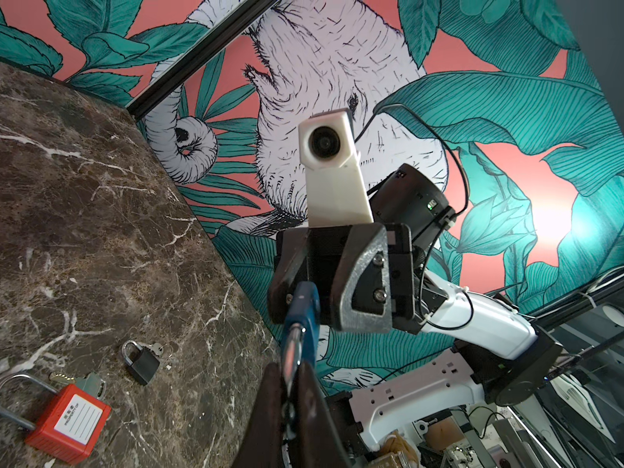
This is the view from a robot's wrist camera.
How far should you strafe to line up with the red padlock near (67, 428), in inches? left: 7.1
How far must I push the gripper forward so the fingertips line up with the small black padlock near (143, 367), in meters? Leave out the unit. 0.149
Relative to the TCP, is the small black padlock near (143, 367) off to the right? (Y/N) N.
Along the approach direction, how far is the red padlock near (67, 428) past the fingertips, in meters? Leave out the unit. 0.064
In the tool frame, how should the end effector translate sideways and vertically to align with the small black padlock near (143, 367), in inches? left: 6.6 and down: 7.6
